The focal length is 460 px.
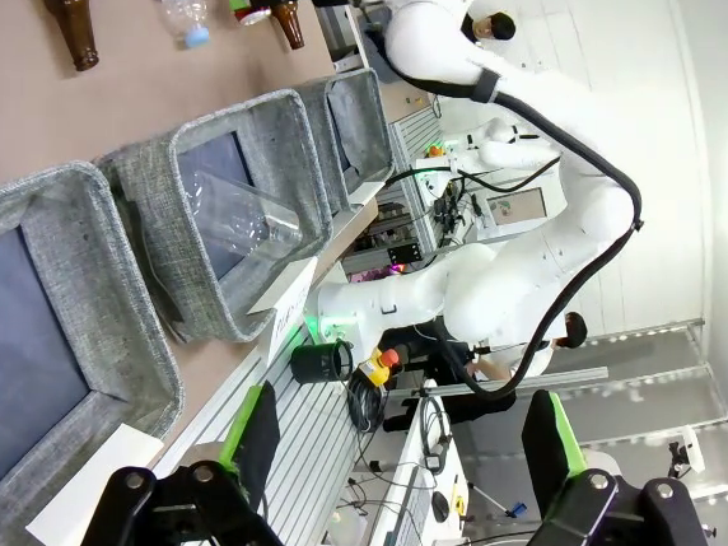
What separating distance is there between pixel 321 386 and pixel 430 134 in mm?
1761

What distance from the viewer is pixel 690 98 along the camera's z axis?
256.5 cm

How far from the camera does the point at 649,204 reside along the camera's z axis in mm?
3041

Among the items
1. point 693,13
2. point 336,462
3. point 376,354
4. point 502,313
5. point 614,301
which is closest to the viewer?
point 502,313

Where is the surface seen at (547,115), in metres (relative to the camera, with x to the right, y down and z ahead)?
(0.229, -0.199, 0.525)

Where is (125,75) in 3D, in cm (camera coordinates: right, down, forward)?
(-27.1, -22.6, 44.4)

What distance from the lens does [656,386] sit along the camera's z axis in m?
3.302

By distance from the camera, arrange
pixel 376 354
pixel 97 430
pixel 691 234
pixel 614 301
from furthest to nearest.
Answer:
pixel 614 301 → pixel 691 234 → pixel 376 354 → pixel 97 430

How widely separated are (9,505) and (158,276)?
0.253m

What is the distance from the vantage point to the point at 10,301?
0.300 meters

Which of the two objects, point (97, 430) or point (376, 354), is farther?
point (376, 354)

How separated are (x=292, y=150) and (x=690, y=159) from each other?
3.372m

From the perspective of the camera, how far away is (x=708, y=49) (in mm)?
2113

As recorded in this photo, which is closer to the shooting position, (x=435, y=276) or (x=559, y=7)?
(x=435, y=276)

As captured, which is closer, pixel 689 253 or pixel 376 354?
pixel 376 354

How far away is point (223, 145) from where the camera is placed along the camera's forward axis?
0.592 meters

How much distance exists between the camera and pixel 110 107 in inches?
16.64

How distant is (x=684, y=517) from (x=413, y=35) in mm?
552

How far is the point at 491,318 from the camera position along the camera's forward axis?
84.3 centimetres

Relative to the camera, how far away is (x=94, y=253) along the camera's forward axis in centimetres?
33.7

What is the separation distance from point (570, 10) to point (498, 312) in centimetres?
290.4

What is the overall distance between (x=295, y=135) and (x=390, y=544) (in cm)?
85.0

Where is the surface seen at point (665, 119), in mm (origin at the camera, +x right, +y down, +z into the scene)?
(2167, -1135, 2713)
